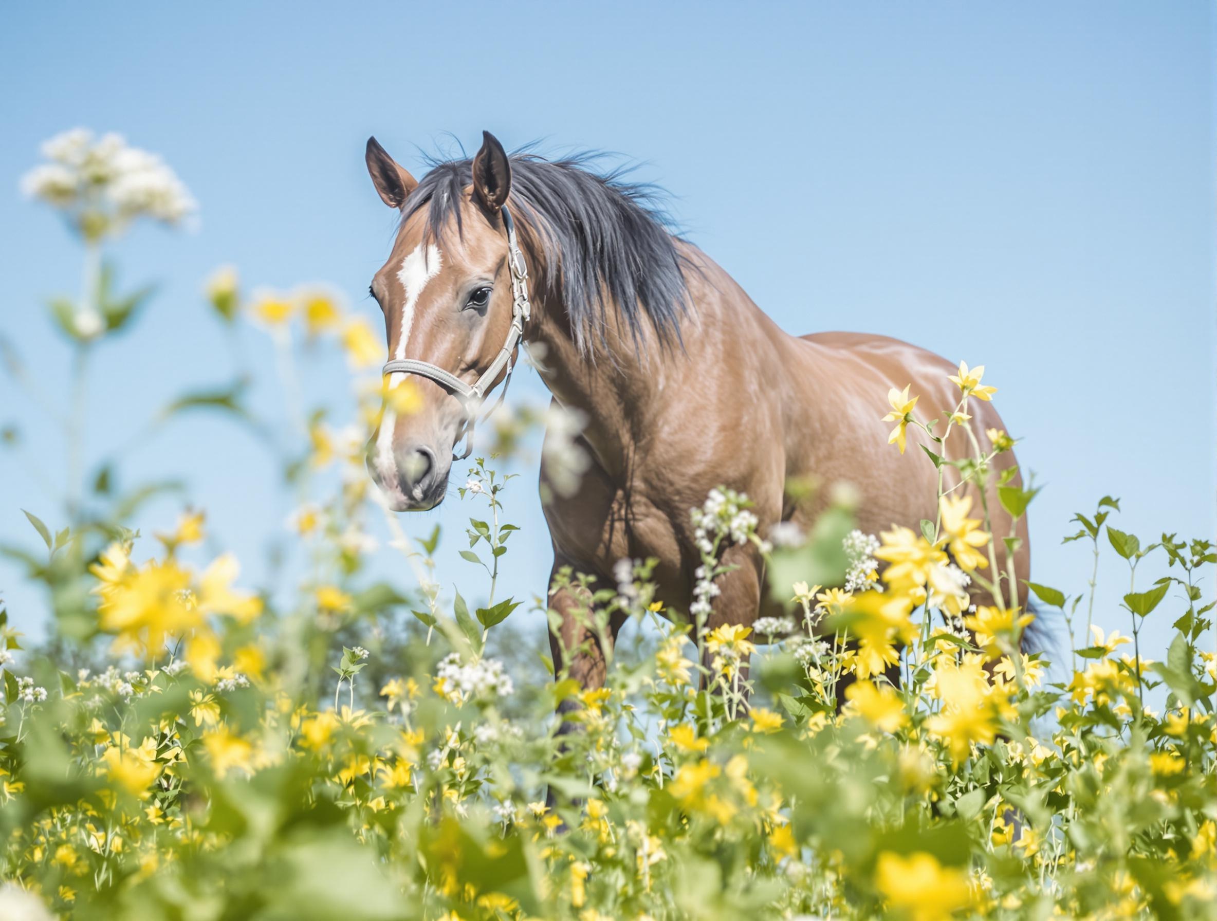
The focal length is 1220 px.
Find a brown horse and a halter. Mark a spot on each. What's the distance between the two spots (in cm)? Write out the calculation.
Brown horse: pixel (634, 378), depth ≈ 242.1 cm
Halter: pixel (500, 359), depth ≈ 220.9 cm
Difference in the image plane ≈ 24.7 cm
Depth difference = 242.1 − 220.9 = 21.2 cm
Straight-line distance = √(difference in the image plane² + depth difference²) = √(24.7² + 21.2²) = 32.6 cm
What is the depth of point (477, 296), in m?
2.185
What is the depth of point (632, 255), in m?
2.481
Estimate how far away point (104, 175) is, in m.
1.088
